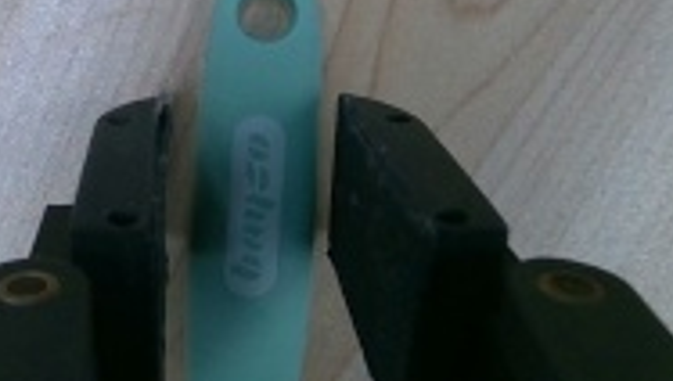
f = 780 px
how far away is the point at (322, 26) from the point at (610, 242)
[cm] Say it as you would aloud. Five centimetres.
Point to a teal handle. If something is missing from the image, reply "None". (250, 210)
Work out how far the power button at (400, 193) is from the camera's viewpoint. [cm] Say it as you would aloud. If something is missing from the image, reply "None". None
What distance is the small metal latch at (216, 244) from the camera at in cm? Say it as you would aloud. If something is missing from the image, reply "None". None
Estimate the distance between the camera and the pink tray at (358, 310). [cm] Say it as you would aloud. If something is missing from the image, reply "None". None
